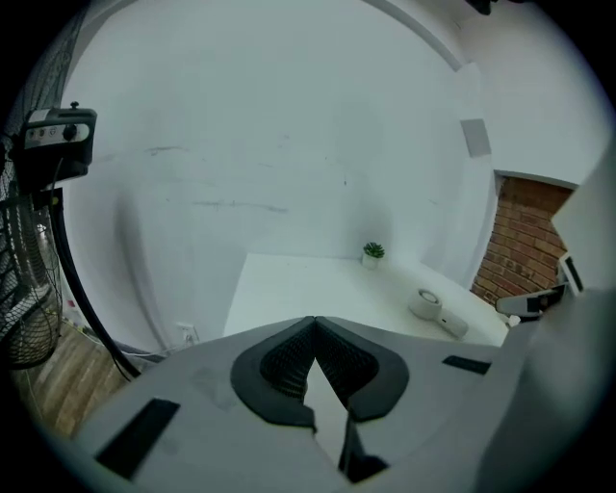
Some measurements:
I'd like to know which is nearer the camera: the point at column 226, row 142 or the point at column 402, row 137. point at column 226, row 142
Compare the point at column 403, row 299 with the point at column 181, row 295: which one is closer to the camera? point at column 403, row 299
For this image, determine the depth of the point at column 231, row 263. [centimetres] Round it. 40
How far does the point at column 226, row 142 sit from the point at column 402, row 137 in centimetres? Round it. 57
